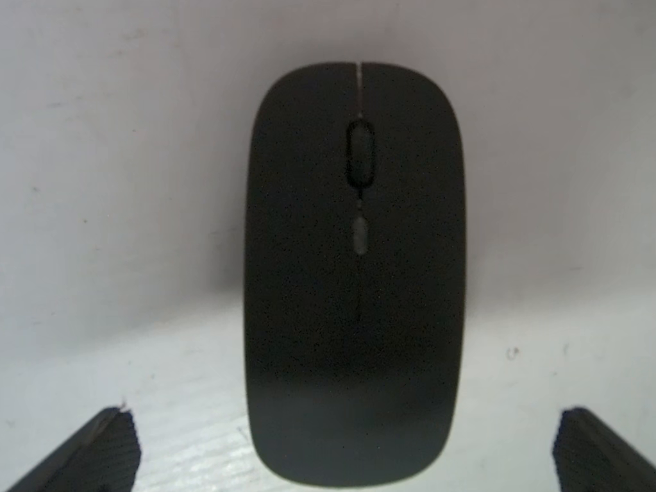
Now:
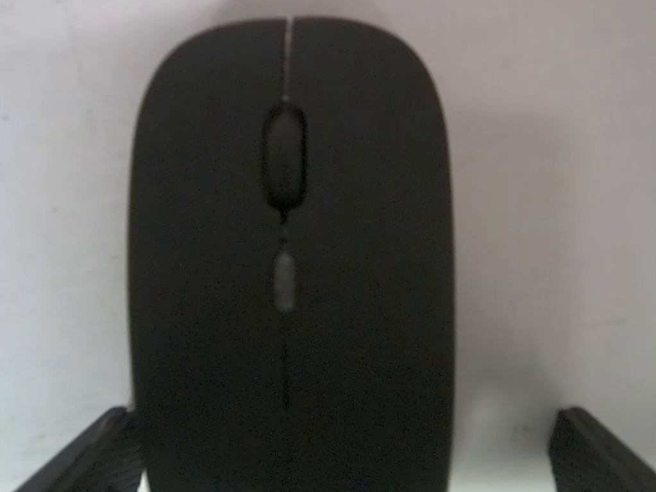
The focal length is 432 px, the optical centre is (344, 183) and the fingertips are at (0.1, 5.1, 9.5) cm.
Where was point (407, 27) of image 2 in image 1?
[427, 68]
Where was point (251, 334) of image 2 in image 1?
[335, 272]
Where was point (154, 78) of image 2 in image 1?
[264, 101]
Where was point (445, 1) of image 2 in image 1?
[452, 48]
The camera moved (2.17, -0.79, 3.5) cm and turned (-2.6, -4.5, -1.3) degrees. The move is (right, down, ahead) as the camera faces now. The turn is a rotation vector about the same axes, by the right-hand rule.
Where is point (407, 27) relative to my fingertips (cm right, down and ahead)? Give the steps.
In image 1: (427, 68)
Lens distortion: small
Corrected for the turn = (427, 68) rotated by (2.6, 4.5, 1.3) degrees = (467, 47)
Parallax in x = 467 − 407 = 60 px
Pixels from centre = 467 − 344 = 123 px
Depth = (focal length × move right − pixels from centre × move ahead) ÷ parallax = (432 × 2.17 − 123 × 3.5) ÷ 60 = (937.44 − 430.5) ÷ 60 = 506.94 ÷ 60 = 8.4 cm
Right of the camera ≈ 1.2 cm
Down from the camera ≈ -2.9 cm
From the fingertips = (right, down, depth) − fingertips = (1.2, -2.9, 8.4) − (0.1, 5.1, 9.5) = (1.1, -8.0, -1.1) cm
Between the fingers? no
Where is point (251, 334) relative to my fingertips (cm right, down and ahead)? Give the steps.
In image 1: (335, 272)
Lens distortion: small
Corrected for the turn = (335, 272) rotated by (2.6, 4.5, 1.3) degrees = (367, 252)
Parallax in x = 367 − 251 = 116 px
Pixels from centre = 367 − 344 = 23 px
Depth = (focal length × move right − pixels from centre × move ahead) ÷ parallax = (432 × 2.17 − 23 × 3.5) ÷ 116 = (937.44 − 80.5) ÷ 116 = 856.94 ÷ 116 = 7.4 cm
Right of the camera ≈ -1.6 cm
Down from the camera ≈ 2.4 cm
From the fingertips = (right, down, depth) − fingertips = (-1.6, 2.4, 7.4) − (0.1, 5.1, 9.5) = (-1.7, -2.7, -2.1) cm
Between the fingers? no
